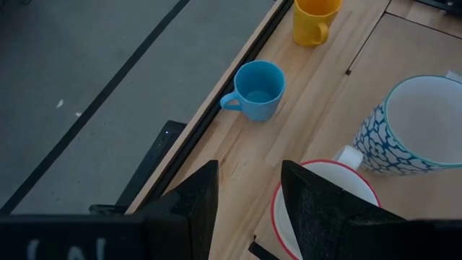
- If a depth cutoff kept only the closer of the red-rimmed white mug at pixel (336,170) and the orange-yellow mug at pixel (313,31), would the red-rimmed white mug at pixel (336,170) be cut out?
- no
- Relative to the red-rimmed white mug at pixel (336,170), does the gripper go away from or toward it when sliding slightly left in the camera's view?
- away from
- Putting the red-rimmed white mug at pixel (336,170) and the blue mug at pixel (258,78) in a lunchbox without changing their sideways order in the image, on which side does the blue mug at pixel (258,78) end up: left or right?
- left
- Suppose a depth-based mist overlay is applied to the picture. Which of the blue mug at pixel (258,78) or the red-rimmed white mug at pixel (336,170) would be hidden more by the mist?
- the blue mug
